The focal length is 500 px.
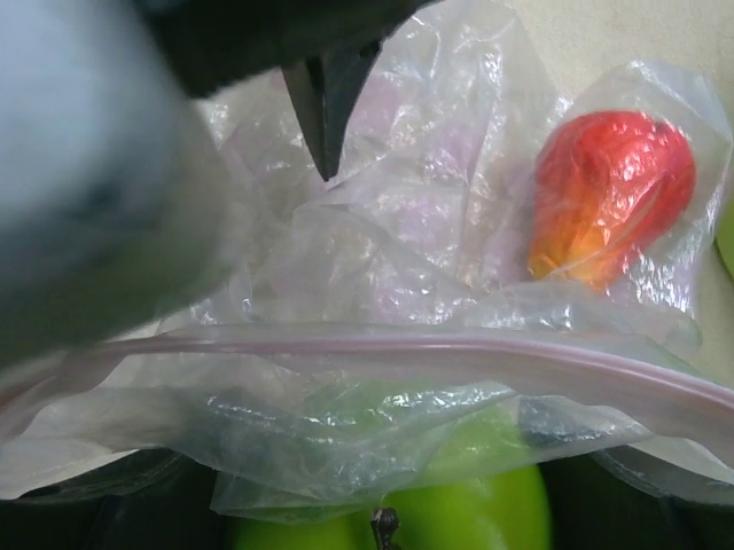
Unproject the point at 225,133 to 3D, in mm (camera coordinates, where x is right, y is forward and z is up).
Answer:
(-65, 234, 65)

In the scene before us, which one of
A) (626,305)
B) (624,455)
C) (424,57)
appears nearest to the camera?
(624,455)

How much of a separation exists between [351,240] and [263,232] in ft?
0.133

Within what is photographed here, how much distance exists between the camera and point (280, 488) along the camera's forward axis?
9.6cm

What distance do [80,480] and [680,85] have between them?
28.9cm

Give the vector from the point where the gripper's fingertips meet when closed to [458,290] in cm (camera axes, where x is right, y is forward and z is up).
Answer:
(3.4, 7.6, 3.1)

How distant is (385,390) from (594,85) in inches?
8.04

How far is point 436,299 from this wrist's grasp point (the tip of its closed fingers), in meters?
0.082

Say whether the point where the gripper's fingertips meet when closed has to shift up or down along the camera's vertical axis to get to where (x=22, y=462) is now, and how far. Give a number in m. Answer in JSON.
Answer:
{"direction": "down", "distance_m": 0.039}

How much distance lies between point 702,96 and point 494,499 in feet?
0.807

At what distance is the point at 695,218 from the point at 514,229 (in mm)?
84

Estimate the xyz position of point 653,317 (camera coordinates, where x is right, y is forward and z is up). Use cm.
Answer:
(13.1, 21.9, -2.0)

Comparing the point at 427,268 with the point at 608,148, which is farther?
the point at 427,268

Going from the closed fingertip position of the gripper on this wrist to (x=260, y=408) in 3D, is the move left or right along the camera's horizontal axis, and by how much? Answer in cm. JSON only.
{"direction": "left", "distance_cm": 3.3}

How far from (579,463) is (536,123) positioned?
0.186 metres

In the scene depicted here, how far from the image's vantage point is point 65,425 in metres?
0.211

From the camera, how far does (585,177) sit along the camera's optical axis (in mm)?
186

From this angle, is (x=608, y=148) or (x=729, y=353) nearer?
(x=608, y=148)

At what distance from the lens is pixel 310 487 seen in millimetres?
94

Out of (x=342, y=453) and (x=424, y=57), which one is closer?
(x=342, y=453)

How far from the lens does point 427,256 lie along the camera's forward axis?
223 mm

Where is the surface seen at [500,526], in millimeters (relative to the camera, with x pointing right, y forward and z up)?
(25, 90, -47)

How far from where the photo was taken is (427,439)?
102 millimetres

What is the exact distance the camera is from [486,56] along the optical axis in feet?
0.782

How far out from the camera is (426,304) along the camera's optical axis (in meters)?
0.218

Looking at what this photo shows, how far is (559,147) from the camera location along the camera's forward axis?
0.659 ft

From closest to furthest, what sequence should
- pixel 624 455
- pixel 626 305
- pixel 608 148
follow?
pixel 624 455 < pixel 608 148 < pixel 626 305
